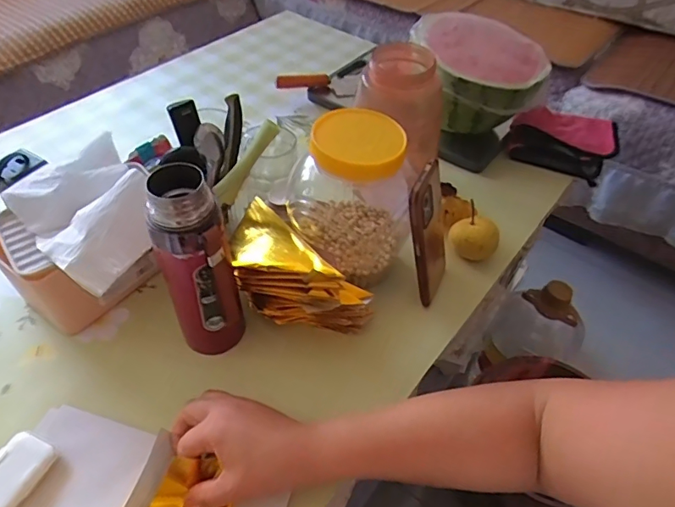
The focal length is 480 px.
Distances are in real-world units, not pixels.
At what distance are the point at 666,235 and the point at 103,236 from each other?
4.040 ft

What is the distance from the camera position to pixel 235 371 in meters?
0.527

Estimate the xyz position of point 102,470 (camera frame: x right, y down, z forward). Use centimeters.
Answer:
(-21.2, 19.6, 43.5)

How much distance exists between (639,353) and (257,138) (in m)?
1.231

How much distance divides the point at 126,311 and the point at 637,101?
1091 mm

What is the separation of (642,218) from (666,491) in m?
1.057

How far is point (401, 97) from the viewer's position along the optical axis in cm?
56.7

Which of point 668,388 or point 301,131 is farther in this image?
point 301,131

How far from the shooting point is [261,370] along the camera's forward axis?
532 millimetres

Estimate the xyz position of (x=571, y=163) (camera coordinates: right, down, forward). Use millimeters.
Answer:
(372, -144, 772)

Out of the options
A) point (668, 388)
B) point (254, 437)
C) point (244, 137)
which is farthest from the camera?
point (244, 137)

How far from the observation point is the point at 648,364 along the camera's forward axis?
1.287 metres

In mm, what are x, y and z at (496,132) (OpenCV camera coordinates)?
(269, -204, 819)

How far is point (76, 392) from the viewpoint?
48.7cm

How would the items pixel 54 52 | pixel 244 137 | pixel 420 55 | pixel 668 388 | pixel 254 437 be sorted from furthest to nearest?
pixel 54 52 → pixel 244 137 → pixel 420 55 → pixel 254 437 → pixel 668 388

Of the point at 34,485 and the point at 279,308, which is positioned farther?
the point at 279,308

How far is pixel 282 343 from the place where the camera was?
1.774 feet

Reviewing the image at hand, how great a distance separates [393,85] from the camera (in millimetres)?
554

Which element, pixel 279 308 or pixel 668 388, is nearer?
pixel 668 388

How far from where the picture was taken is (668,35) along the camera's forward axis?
53.46 inches

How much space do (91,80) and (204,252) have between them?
110.7 centimetres

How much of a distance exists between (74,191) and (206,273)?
0.657ft

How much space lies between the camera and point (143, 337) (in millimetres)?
531
